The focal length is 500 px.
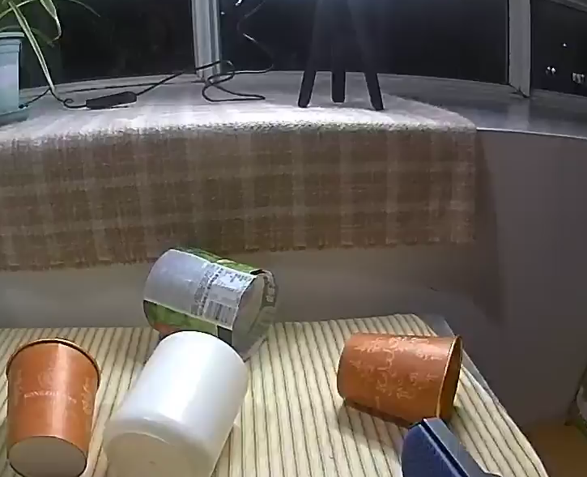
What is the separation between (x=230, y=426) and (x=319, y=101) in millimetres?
415

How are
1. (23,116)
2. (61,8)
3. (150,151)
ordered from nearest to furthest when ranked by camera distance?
1. (150,151)
2. (23,116)
3. (61,8)

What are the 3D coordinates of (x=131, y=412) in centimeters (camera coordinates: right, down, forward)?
(-9.0, 10.0, 26.2)

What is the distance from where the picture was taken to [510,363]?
0.635 metres

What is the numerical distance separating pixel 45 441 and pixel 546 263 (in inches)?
23.14

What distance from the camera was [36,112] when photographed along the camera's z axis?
60.7 cm

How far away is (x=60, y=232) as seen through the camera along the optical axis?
44.2cm

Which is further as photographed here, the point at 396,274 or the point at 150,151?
the point at 396,274

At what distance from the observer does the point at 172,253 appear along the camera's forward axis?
1.432 ft

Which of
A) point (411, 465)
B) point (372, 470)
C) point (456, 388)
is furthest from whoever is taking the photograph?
point (456, 388)

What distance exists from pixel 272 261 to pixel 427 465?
0.409 m

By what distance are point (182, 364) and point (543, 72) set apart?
58.22 inches

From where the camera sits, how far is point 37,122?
0.502 m

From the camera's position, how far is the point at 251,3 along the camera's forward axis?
1134mm

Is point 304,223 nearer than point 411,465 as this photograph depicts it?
No

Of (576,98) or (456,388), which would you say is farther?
(576,98)

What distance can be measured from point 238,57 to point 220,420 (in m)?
1.050

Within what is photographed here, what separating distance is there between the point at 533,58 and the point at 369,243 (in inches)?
46.82

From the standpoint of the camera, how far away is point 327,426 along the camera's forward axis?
0.357 meters

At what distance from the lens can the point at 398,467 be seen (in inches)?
12.51

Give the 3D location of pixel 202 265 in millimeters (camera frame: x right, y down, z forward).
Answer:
(-79, 23, 425)

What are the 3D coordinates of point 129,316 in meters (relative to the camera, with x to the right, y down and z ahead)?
(-0.168, 0.080, 0.490)

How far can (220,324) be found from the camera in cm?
39.7
